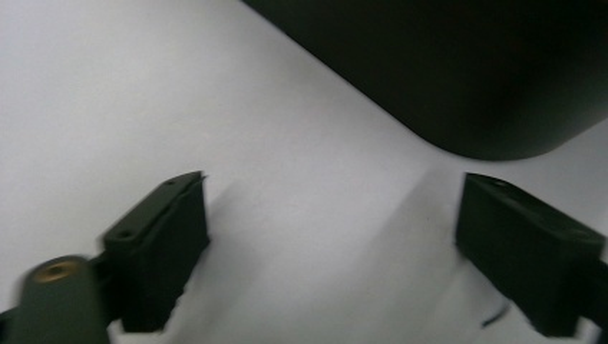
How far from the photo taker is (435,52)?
0.282 feet

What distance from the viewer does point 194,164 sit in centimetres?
12.1

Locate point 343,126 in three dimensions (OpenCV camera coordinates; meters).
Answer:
(0.015, -0.018, 0.122)

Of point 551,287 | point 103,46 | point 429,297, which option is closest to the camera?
point 551,287

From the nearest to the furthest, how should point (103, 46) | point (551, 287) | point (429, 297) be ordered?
point (551, 287) < point (429, 297) < point (103, 46)

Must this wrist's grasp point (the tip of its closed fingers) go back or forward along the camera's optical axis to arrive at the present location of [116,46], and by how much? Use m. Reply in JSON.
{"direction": "forward", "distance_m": 0.031}

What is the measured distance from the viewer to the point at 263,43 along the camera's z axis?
140mm

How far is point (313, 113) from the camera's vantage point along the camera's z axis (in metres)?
0.125

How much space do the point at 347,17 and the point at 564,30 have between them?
59 mm

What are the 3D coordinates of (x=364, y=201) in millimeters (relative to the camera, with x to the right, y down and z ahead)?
(22, 10, 111)

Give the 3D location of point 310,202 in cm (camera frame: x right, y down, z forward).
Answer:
(0.2, 1.1, 11.2)

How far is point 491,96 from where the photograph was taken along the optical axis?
3.32 inches

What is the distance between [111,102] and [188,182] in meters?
0.078

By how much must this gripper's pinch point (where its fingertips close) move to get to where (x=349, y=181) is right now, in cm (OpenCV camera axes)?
(0.7, -0.4, 0.1)

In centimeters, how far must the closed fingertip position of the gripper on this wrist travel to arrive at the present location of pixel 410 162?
3.2

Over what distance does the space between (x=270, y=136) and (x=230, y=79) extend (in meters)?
0.034

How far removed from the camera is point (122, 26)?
0.489 feet

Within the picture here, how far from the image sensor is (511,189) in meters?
0.078

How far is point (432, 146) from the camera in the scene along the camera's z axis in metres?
0.116

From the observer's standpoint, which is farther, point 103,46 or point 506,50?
point 103,46

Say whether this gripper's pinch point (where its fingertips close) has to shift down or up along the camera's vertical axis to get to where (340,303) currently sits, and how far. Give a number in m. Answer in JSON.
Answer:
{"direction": "down", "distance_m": 0.034}

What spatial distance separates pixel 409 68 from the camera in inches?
3.81

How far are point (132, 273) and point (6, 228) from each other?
0.092 meters

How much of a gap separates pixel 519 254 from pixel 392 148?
58mm

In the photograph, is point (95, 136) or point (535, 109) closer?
point (535, 109)

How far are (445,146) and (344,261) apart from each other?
55 mm
